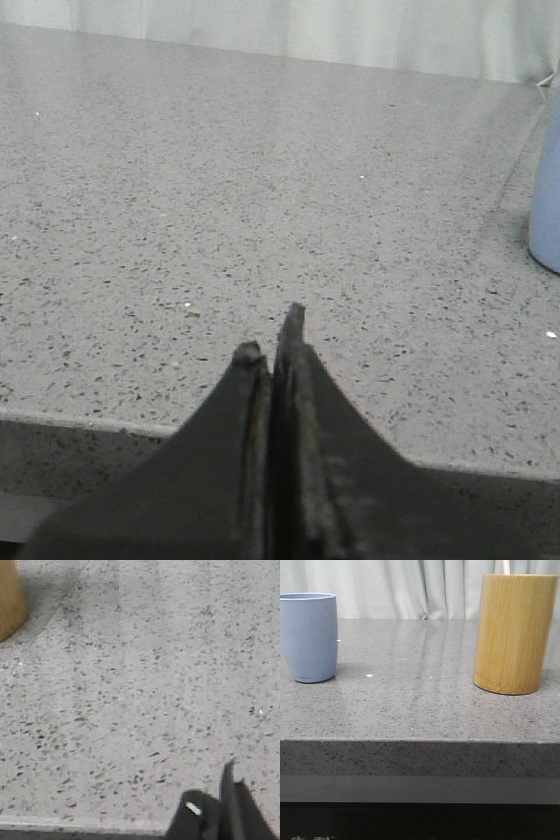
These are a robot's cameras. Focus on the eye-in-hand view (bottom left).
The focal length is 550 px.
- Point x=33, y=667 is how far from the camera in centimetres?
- Roughly 26.5 centimetres.
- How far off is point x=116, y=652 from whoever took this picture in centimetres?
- Around 26.7 centimetres.
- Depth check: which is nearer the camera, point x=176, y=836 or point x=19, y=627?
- Should be point x=176, y=836.
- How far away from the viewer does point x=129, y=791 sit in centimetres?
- Looks like 19.3 centimetres.
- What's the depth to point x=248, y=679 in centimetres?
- About 23.6 centimetres from the camera.
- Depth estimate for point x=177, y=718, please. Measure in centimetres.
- Point x=177, y=718 sits about 22.2 centimetres away.
